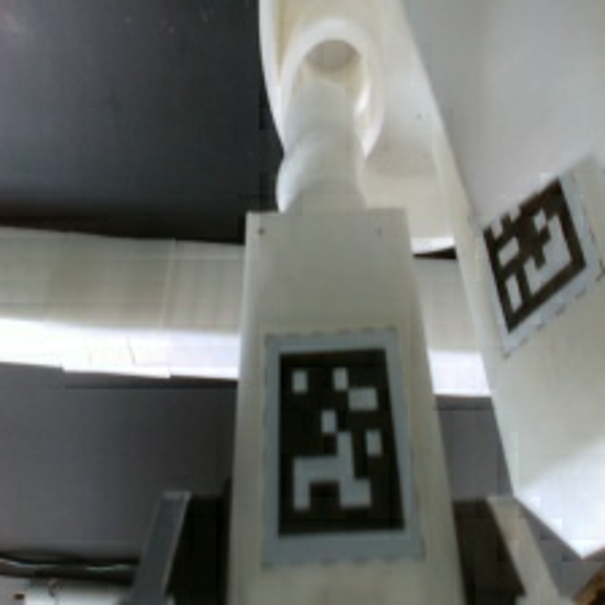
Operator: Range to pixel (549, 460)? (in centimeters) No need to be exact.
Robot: 9 centimeters
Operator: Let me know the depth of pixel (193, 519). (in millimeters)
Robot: 82 millimeters
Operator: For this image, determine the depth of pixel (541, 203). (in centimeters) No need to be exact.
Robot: 10 centimeters
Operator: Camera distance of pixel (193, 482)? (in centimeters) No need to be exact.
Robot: 32 centimeters
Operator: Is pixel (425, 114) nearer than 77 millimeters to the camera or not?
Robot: nope
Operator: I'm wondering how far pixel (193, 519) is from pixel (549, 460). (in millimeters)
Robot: 75 millimeters
